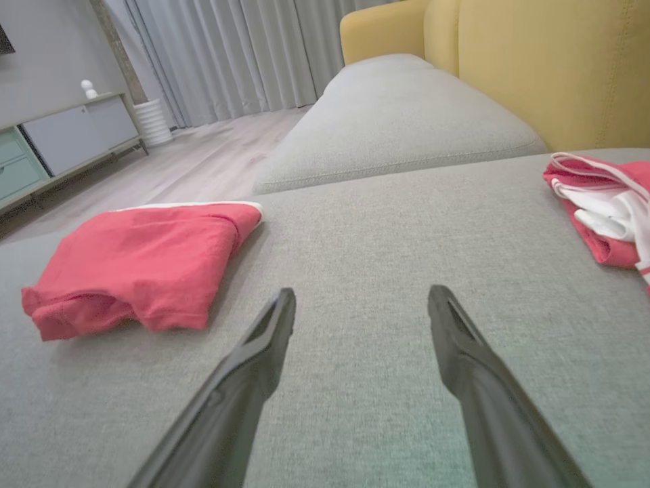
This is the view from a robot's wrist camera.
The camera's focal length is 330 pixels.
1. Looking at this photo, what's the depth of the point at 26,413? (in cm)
20.8
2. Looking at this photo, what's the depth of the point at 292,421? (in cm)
16.1
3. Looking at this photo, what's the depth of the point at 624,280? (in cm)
18.3
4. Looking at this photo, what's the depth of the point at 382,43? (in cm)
253.1
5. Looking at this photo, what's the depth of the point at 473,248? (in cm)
23.8
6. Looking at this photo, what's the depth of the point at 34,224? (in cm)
198.5
